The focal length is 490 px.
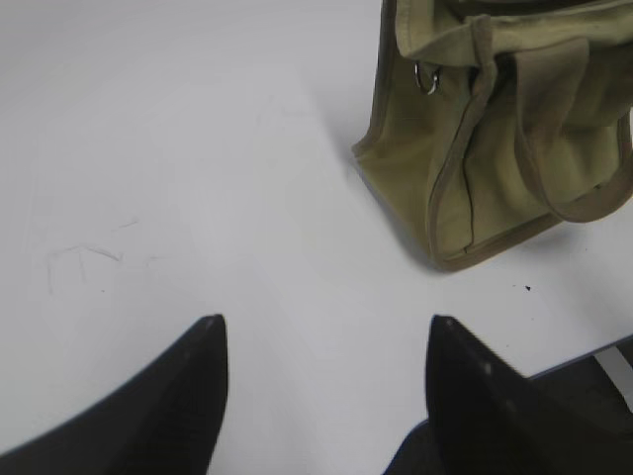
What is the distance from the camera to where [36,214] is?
438 millimetres

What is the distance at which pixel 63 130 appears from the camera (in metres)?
0.503

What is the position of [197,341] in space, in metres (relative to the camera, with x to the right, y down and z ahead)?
(-0.024, 0.025, 0.100)

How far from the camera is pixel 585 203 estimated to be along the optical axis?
1.214 feet

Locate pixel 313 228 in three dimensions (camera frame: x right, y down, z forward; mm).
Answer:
(-3, 6, 425)

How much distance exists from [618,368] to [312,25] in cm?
49.2

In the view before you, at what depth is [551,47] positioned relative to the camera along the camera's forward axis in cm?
28.0

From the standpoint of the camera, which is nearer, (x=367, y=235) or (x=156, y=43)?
(x=367, y=235)

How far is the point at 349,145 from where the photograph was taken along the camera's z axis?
486mm

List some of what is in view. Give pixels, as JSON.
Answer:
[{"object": "small metal ring", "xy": [426, 78]}]

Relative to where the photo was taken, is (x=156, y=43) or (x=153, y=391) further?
(x=156, y=43)

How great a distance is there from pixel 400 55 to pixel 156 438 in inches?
12.27

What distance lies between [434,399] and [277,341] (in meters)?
0.263

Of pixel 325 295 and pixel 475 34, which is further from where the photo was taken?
pixel 325 295

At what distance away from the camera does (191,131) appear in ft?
1.643

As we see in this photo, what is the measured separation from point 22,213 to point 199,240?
165 mm

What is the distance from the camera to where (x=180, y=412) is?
85mm

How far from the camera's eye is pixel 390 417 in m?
0.330
